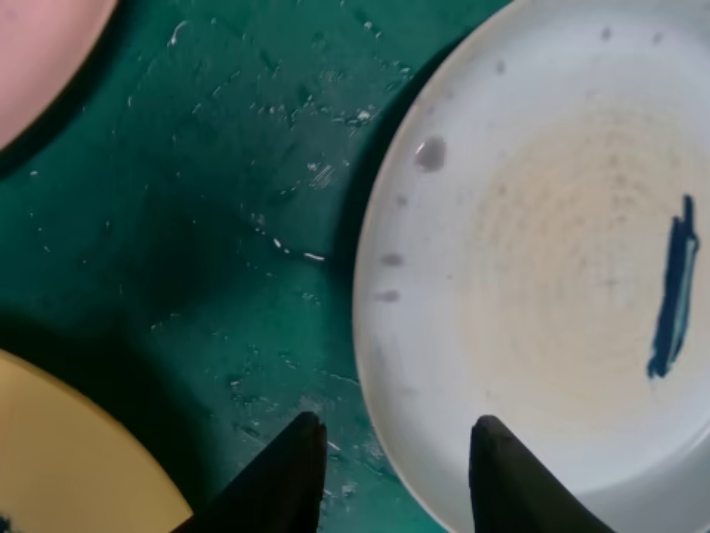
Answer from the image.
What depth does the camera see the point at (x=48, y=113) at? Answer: 12.0 centimetres
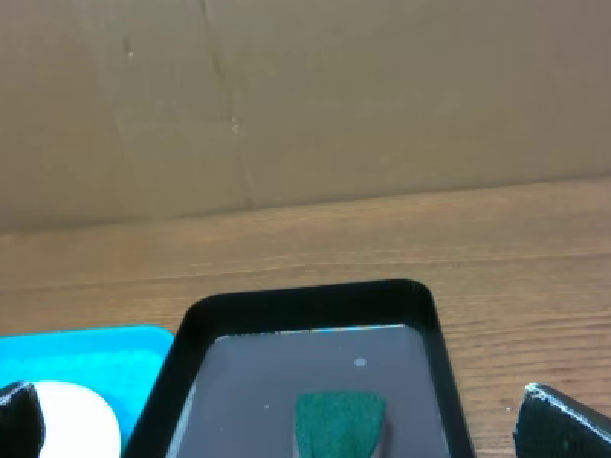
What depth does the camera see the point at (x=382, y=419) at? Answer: 28.8 centimetres
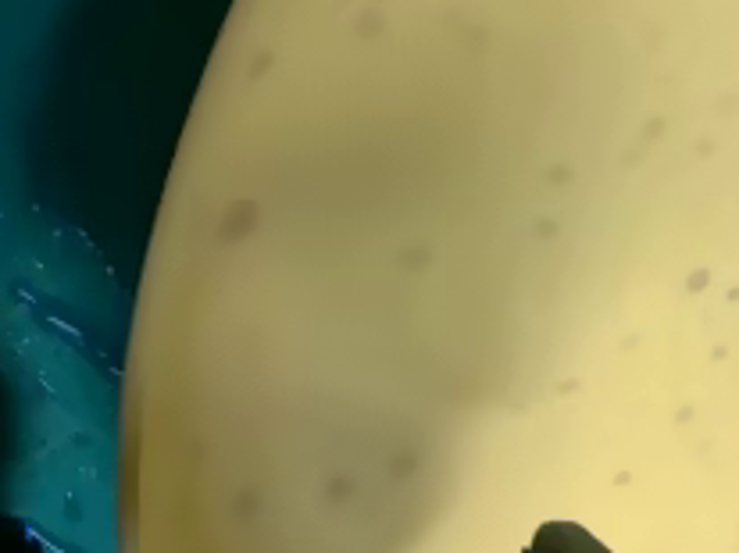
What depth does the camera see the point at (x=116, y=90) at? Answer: 8.7 centimetres
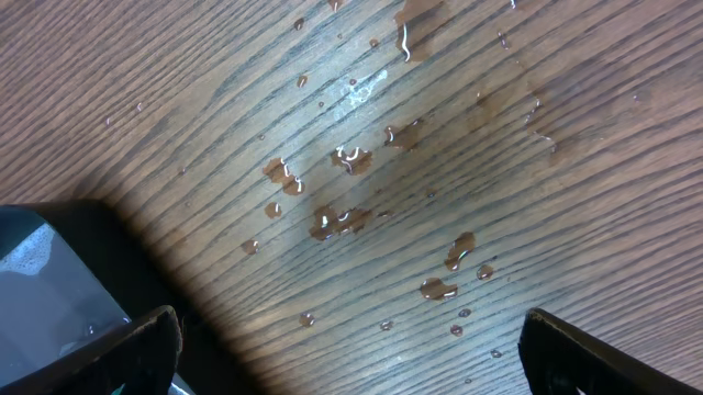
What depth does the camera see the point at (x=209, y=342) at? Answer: 21.3 centimetres
